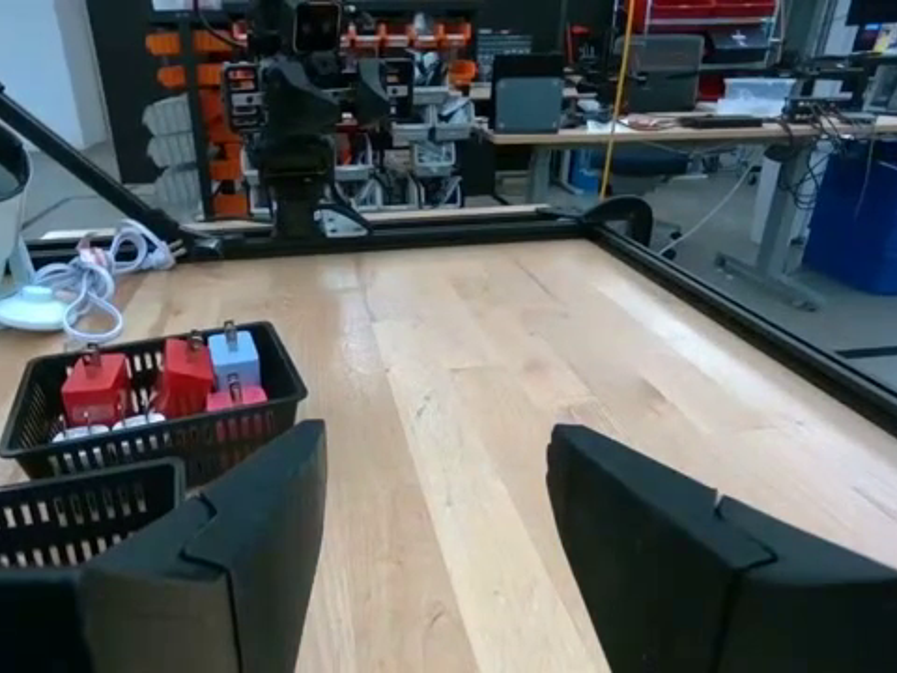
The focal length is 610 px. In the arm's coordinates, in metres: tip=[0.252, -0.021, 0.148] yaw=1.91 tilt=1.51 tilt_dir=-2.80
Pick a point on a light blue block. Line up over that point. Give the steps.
Light blue block: at (234, 356)
Spot straight below the gripper: below the image
Offset right in the image ≈ -0.100 m
Offset up in the image ≈ 0.236 m
Image right, in the arm's axes = (cos(yaw), sin(yaw)) = (cos(1.91), sin(1.91)) = (-0.333, 0.943)
Image up, in the arm's axes = (-sin(yaw), cos(yaw)) = (-0.943, -0.333)
Move = offset right · image right + offset up · image up = -0.100 · (-0.333, 0.943) + 0.236 · (-0.943, -0.333) = (-0.189, -0.173) m
Target = tip + move = (0.252, -0.021) + (-0.189, -0.173) = (0.063, -0.194) m
Distance to move = √((-0.189)² + (-0.173)²) = 0.256 m
Lined up to begin with (within 0.02 m)? 0.256 ≥ 0.02, so no
